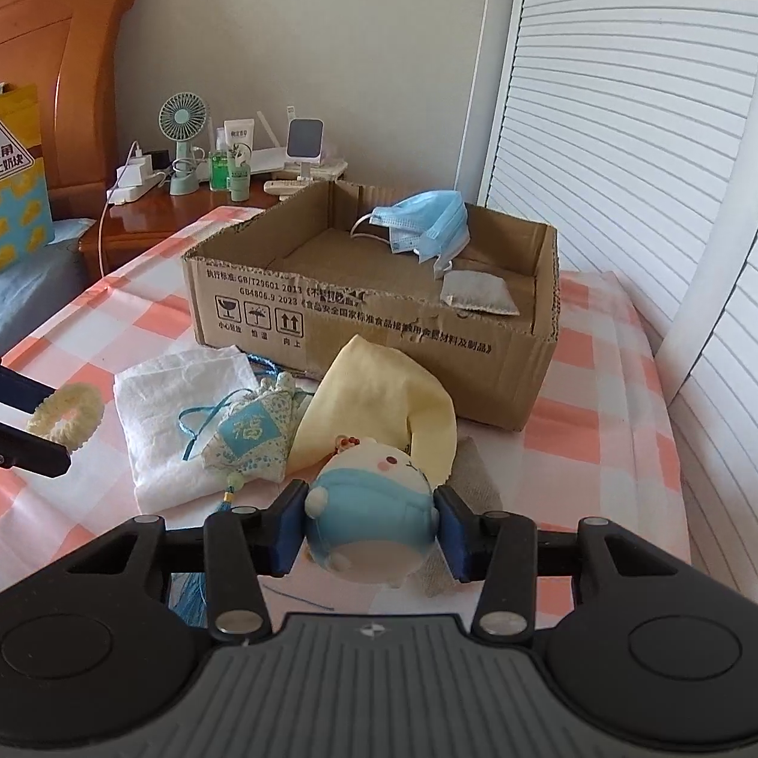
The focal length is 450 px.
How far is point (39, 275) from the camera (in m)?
0.57
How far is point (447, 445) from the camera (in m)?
0.24
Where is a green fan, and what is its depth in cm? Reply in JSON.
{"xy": [182, 119], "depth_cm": 69.8}
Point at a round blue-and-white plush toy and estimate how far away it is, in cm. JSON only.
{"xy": [372, 515], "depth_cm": 12.2}
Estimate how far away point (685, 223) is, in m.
0.38
